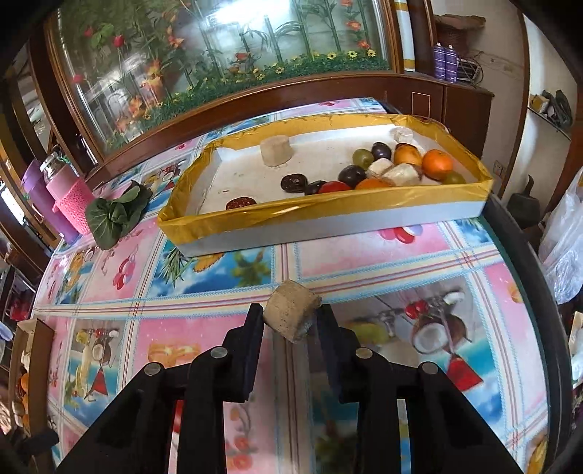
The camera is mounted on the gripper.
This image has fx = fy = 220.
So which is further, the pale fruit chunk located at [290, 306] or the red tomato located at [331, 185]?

The red tomato

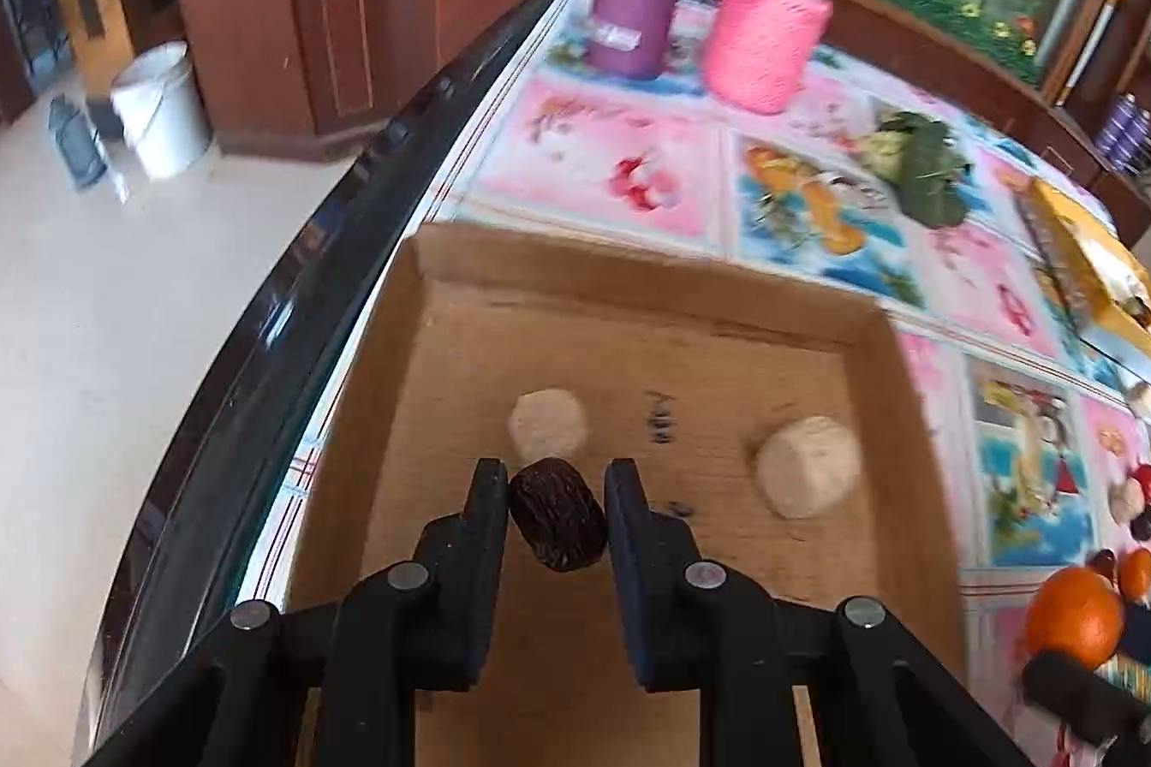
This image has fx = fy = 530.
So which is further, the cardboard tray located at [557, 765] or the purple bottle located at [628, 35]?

The purple bottle

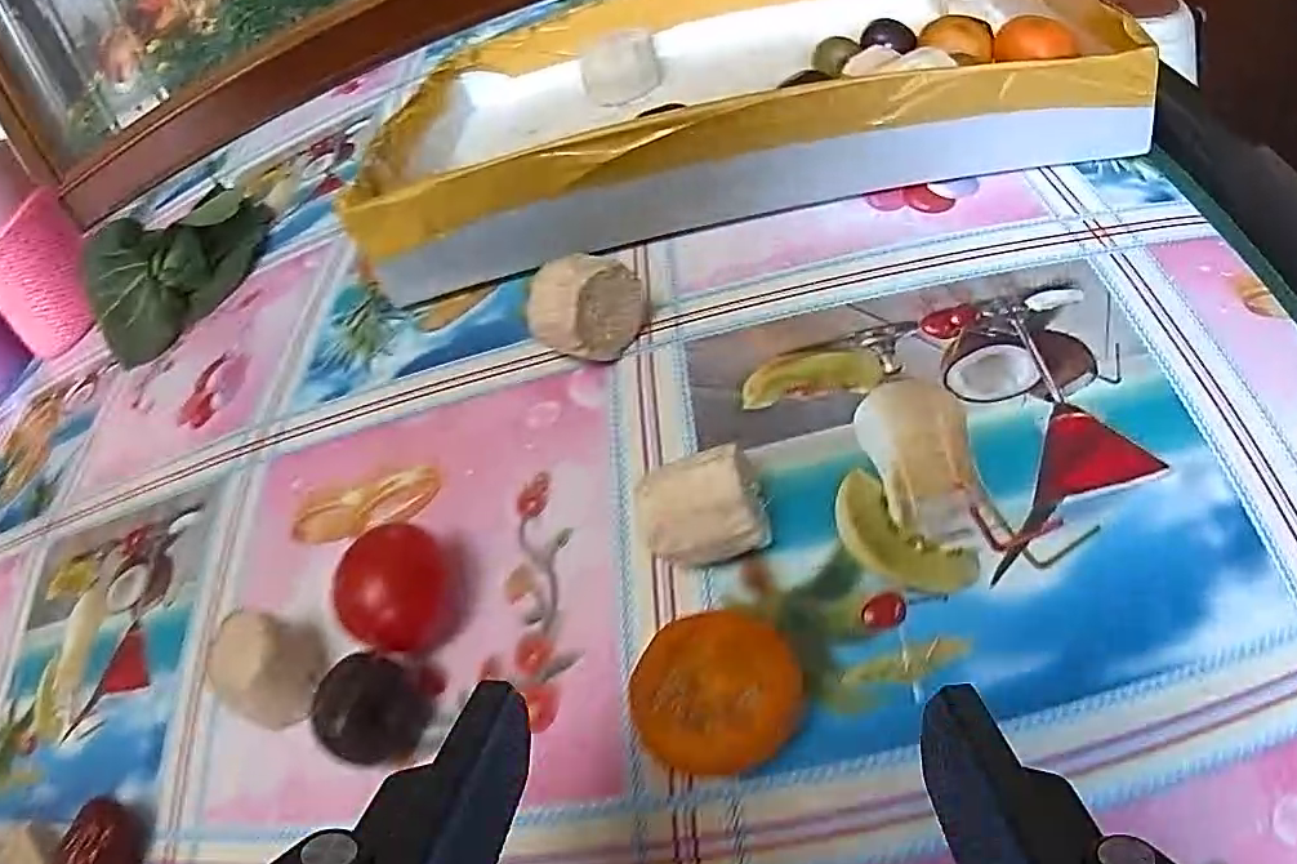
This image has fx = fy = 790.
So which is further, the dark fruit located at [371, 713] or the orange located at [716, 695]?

The dark fruit

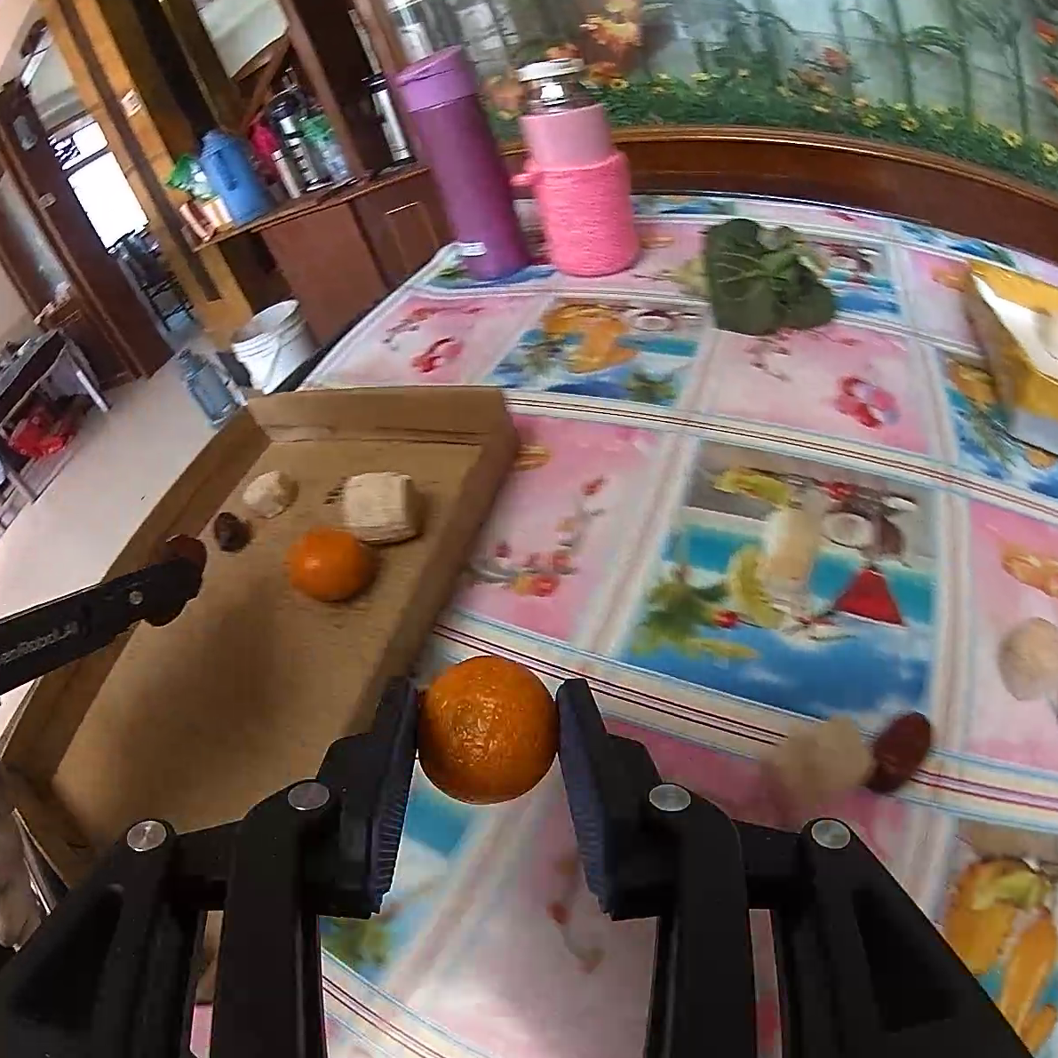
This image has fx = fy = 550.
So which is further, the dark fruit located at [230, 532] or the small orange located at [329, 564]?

The dark fruit

